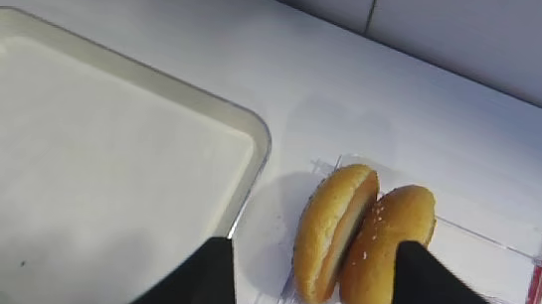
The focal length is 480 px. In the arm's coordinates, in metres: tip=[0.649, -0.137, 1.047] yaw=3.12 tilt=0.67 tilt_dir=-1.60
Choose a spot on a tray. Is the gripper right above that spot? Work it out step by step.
Tray: at (257, 135)
Where the gripper would land: (315, 291)
Error right in the image ≈ -0.047 m
Error up in the image ≈ 0.122 m
Image right, in the arm's axes = (cos(yaw), sin(yaw)) = (cos(3.12), sin(3.12)) = (-1.000, 0.022)
Image up, in the arm's axes = (-sin(yaw), cos(yaw)) = (-0.022, -1.000)
Move = error right × image right + error up × image up = -0.047 × (-1.000, 0.022) + 0.122 × (-0.022, -1.000) = (0.044, -0.123) m
New position = tip + move = (0.649, -0.137) + (0.044, -0.123) = (0.693, -0.260) m
Length of the move = √(0.044² + (-0.123)²) = 0.131 m
Lined up (within 0.02 m)? 0.131 ≥ 0.02, so no
